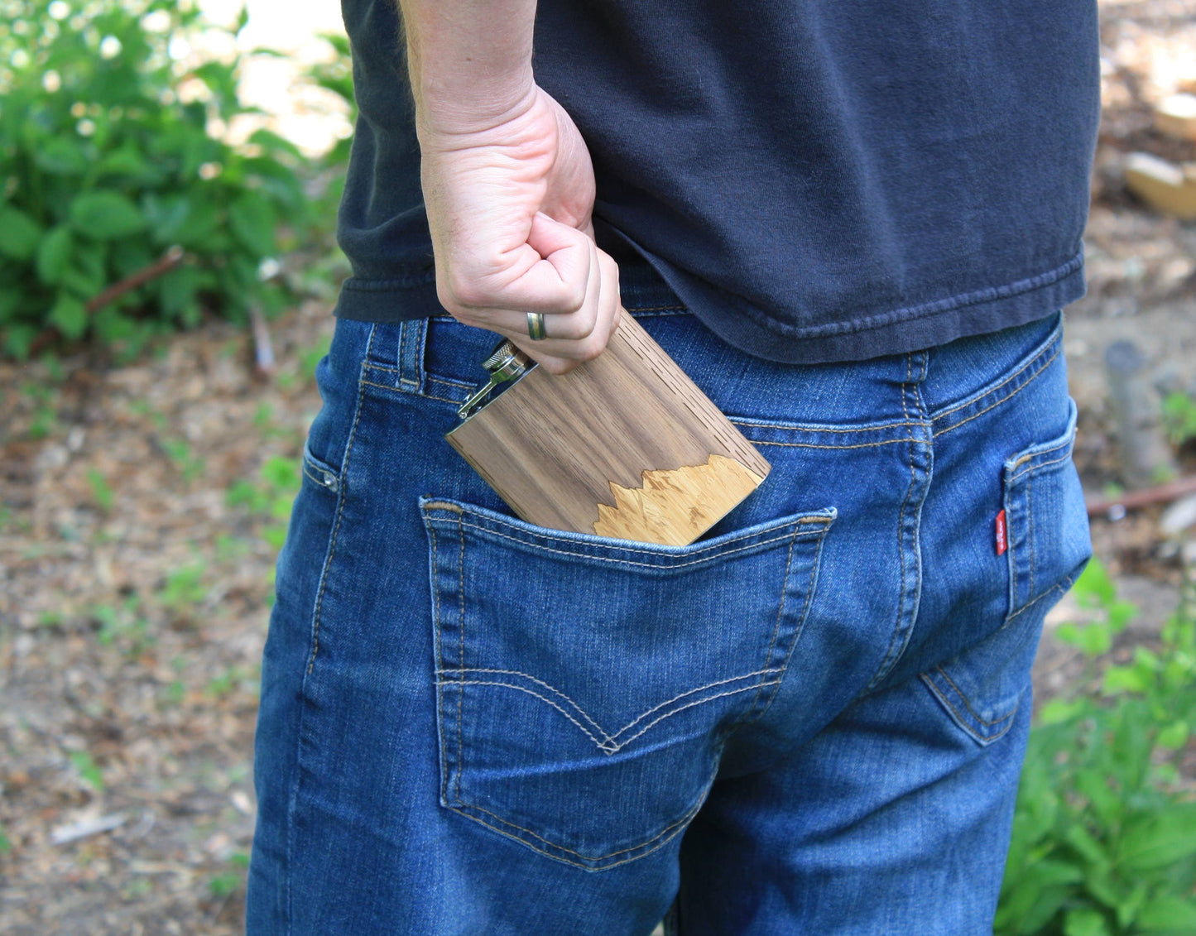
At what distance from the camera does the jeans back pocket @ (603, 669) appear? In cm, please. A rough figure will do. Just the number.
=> 64
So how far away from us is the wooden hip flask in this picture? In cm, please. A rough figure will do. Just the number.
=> 65
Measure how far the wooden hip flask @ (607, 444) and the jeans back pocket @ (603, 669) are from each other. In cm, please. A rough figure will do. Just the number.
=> 9
